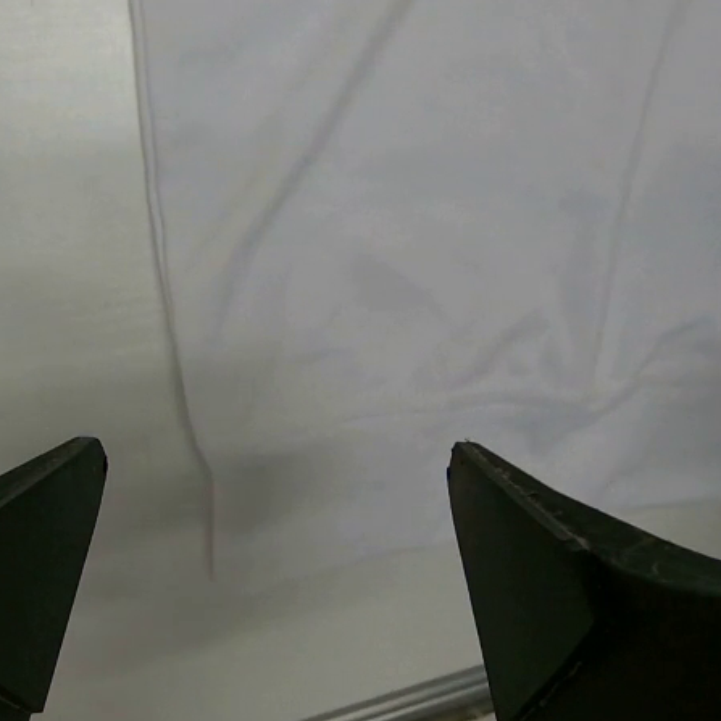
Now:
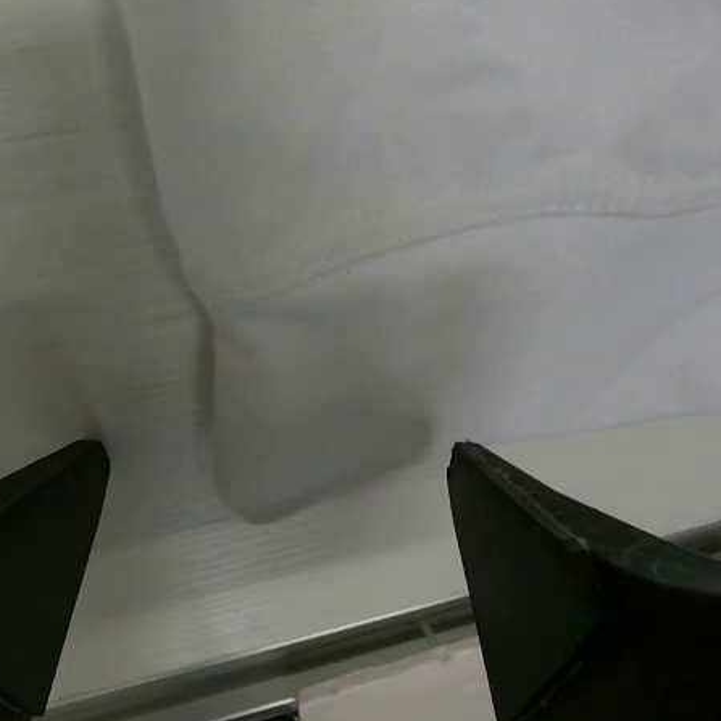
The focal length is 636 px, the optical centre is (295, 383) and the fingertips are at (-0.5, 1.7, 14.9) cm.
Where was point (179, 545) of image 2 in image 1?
[182, 656]
